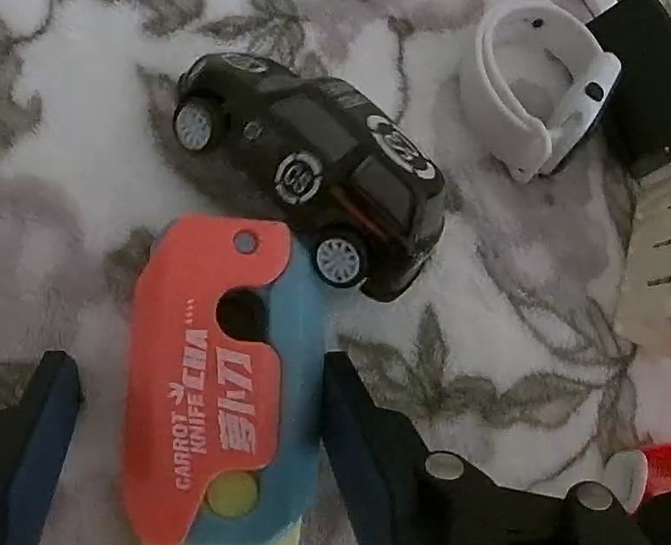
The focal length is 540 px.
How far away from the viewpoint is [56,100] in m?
0.128

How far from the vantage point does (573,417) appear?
0.149m

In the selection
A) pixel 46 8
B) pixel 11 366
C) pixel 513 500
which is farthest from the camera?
pixel 46 8

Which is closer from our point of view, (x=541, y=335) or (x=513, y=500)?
(x=513, y=500)

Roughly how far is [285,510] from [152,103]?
0.109 m

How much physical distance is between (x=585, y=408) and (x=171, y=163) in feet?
0.464

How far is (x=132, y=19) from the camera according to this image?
139 mm

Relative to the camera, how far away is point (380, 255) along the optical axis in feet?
0.379

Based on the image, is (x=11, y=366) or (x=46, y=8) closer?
(x=11, y=366)

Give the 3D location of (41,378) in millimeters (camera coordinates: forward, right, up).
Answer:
(96, -58, -23)

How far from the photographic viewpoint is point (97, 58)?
0.134 m

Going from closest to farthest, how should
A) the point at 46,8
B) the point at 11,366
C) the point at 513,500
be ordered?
the point at 513,500 < the point at 11,366 < the point at 46,8

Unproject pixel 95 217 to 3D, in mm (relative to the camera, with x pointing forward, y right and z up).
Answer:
(125, -60, 14)

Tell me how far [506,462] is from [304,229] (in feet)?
0.286

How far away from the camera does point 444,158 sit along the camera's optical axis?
0.154m

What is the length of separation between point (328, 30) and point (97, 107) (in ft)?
0.244

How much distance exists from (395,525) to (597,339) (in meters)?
0.110

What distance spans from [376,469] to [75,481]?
0.074 meters

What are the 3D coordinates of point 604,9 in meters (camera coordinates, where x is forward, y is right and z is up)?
(0.194, 0.125, 0.107)

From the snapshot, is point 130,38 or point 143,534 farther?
point 130,38

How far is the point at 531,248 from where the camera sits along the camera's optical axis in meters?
0.156

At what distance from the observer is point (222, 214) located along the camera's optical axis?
134 mm

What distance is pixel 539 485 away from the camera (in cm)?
14.2
